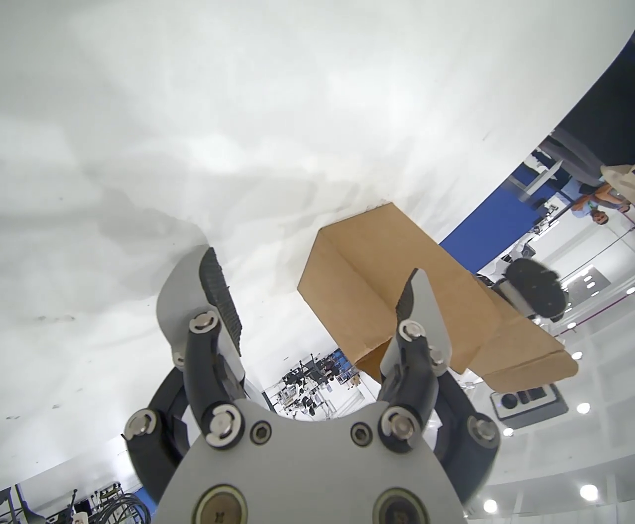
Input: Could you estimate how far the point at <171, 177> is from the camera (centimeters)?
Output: 7.4 cm.
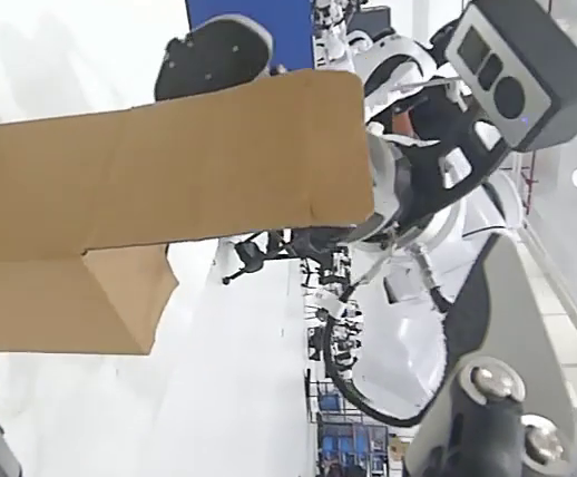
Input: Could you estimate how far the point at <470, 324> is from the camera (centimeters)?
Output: 10.6 cm.
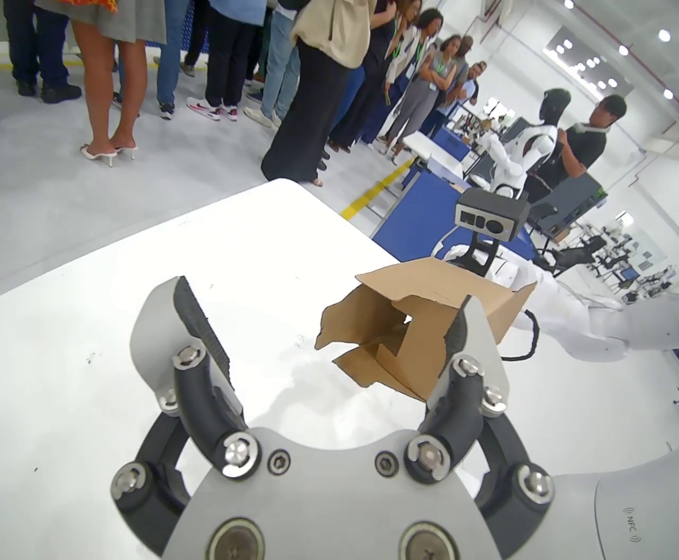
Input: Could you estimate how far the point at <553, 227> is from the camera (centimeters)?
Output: 397.5 cm.
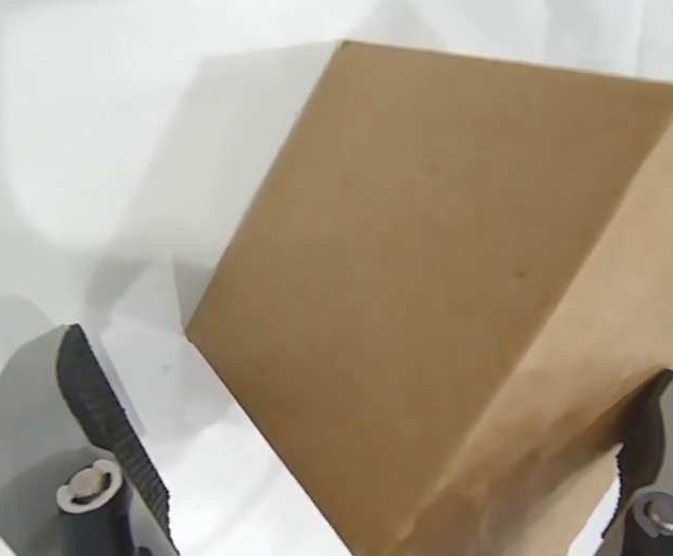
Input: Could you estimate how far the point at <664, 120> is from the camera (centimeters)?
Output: 7.2 cm.
